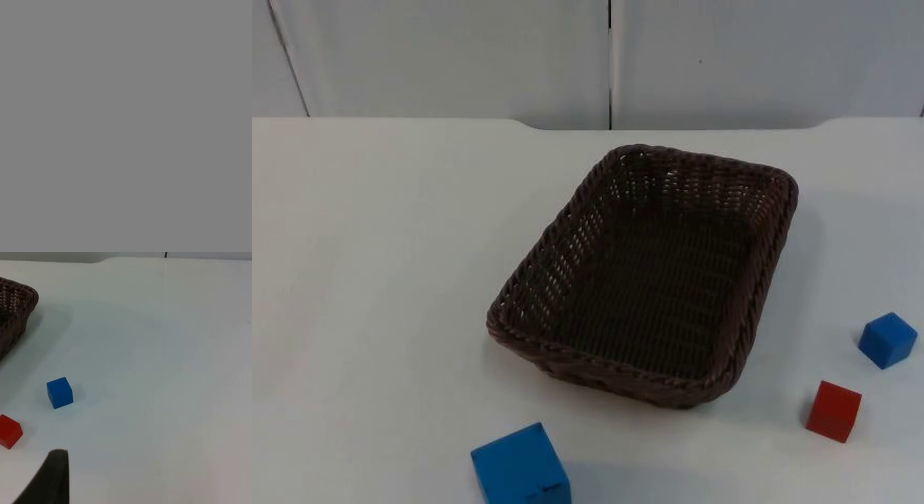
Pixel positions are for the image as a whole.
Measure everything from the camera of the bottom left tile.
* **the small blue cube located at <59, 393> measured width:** 3.4 centimetres
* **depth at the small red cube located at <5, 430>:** 42.2 centimetres
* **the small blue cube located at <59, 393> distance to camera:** 45.5 centimetres
